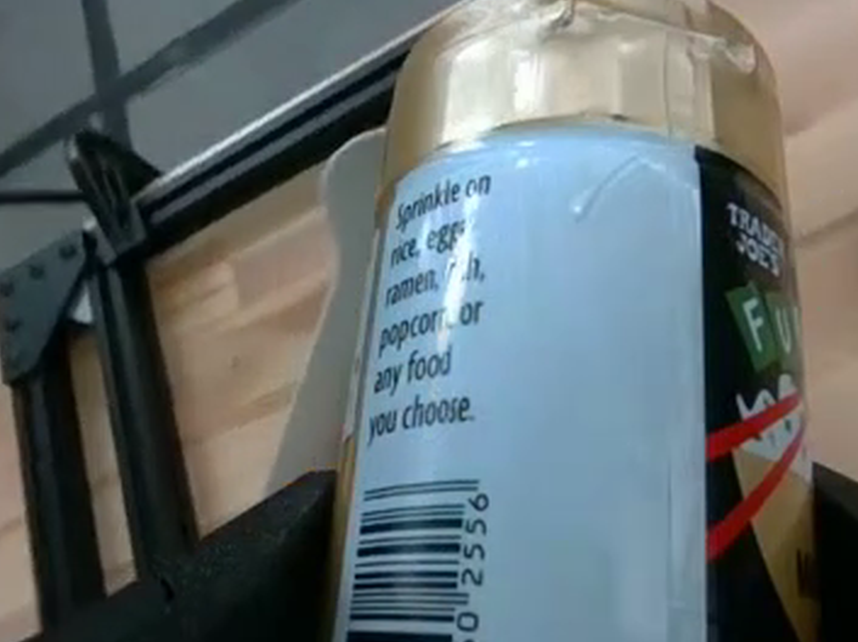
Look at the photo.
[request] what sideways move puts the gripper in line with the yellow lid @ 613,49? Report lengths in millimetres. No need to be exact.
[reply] 6 millimetres to the right.
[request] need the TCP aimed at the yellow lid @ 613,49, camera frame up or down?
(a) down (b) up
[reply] b
